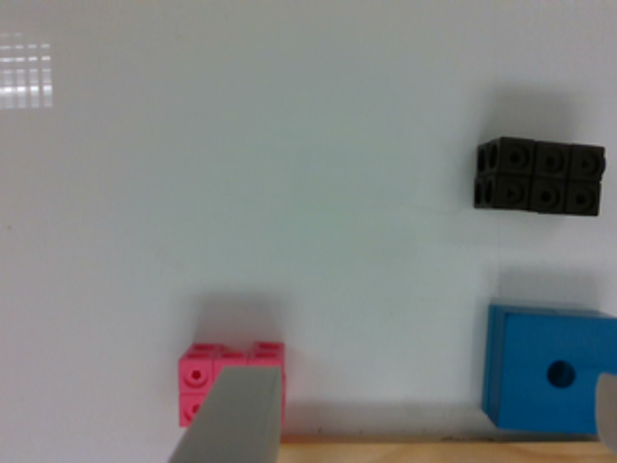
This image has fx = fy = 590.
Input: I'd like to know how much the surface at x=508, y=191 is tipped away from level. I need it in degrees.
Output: 8
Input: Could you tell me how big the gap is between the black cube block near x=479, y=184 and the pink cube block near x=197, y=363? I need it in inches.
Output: 6.9
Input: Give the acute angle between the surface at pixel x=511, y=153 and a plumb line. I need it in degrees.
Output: 84
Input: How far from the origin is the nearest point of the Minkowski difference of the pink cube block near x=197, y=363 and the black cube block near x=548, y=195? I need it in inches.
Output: 7.6
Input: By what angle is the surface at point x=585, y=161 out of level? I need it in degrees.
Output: 2
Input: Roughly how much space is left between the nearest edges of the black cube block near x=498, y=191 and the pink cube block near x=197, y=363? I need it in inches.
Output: 6.9
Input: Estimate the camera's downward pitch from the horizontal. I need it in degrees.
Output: 87
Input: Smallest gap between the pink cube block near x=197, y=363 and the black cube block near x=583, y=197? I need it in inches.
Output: 8.3
